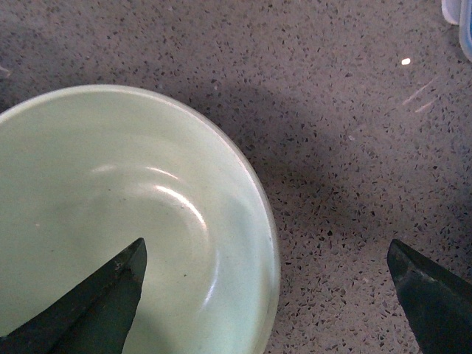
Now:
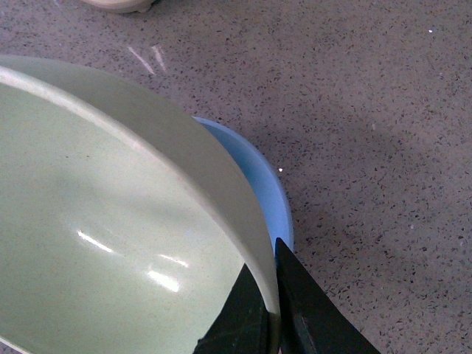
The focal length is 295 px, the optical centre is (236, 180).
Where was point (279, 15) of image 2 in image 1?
out of view
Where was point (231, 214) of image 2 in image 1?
moved
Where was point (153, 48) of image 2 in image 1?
out of view
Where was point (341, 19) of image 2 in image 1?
out of view
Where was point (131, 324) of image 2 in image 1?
out of view
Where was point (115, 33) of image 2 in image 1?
out of view
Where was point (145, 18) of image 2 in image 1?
out of view
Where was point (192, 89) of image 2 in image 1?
out of view
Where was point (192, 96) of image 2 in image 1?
out of view
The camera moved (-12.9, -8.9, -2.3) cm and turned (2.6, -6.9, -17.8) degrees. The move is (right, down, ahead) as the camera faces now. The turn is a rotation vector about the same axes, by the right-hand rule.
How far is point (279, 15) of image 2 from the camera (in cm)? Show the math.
In image 1: out of view, so can't triangulate
Depth ~ 24.0 cm
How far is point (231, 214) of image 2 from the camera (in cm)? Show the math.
In image 1: it moved, so can't triangulate
Depth ~ 6.7 cm
